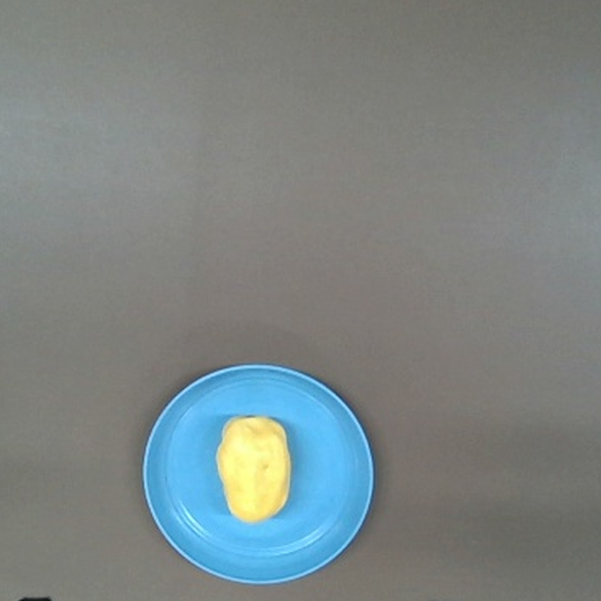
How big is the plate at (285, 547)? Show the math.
Real size ≈ 20.0 cm
Edges: (144, 474), (372, 474)
Apparent size = 372 - 144 = 228 px
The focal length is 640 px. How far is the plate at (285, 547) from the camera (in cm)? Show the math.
Distance from the camera = focal length * real size / apparent size = 640 * 20.0 / 228 = 56.1 cm
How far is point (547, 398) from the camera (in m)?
0.550
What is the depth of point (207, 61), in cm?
50.3
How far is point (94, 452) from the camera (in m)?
0.572
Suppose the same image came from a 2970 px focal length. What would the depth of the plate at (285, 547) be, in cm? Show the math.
Distance from the camera = focal length * real size / apparent size = 2970 * 20.0 / 228 = 260.5 cm
